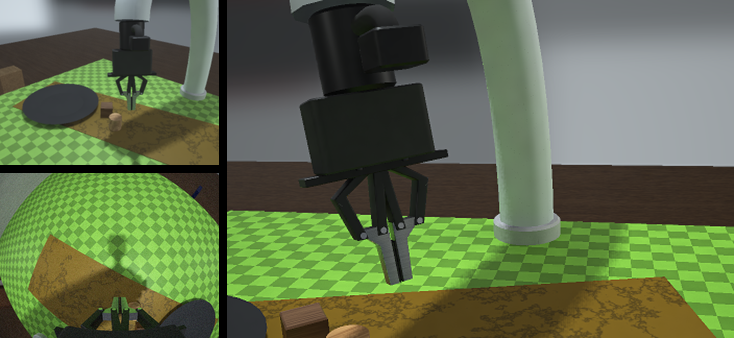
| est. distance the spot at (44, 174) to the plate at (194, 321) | 85.0 centimeters. |
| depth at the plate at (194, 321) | 18.3 centimeters. |
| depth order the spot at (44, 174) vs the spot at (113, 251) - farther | The spot at (44, 174). |
